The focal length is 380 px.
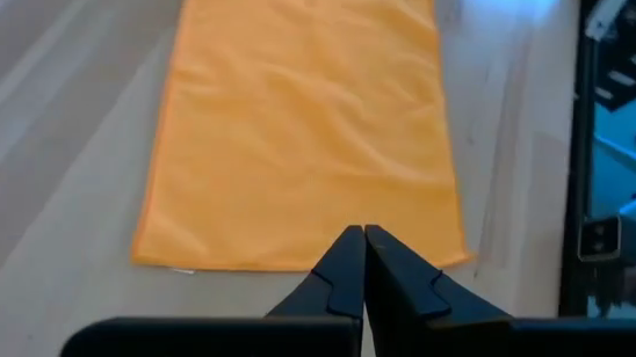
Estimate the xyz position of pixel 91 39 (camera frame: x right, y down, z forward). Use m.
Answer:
(-0.222, -0.136, 0.371)

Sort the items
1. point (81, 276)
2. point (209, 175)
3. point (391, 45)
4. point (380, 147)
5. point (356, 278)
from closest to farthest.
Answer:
point (356, 278), point (81, 276), point (209, 175), point (380, 147), point (391, 45)

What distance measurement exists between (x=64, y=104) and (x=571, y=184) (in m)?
0.531

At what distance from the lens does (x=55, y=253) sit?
298 mm

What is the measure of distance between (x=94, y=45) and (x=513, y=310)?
18.95 inches

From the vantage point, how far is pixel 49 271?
11.52 inches

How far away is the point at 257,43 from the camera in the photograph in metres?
0.408

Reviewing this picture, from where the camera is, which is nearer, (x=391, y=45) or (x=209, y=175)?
(x=209, y=175)

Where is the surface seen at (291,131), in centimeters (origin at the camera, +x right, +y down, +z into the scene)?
(-2.6, -4.7, 37.7)

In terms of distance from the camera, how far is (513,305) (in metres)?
0.356

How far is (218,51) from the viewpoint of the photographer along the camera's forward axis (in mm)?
395

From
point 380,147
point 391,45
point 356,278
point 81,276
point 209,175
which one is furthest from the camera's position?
point 391,45

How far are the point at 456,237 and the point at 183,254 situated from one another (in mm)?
256

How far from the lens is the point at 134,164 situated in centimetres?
33.5

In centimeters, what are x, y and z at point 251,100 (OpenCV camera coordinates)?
(-6.7, -7.9, 38.1)

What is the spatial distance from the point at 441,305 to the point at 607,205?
1.755 meters

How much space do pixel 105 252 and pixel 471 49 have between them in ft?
1.501

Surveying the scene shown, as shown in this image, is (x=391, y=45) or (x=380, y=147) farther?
(x=391, y=45)

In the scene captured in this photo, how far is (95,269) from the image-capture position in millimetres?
299

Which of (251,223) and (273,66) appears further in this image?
(273,66)

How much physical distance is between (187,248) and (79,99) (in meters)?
0.174

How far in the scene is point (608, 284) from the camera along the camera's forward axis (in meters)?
0.342

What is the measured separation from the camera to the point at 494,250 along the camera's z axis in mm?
372
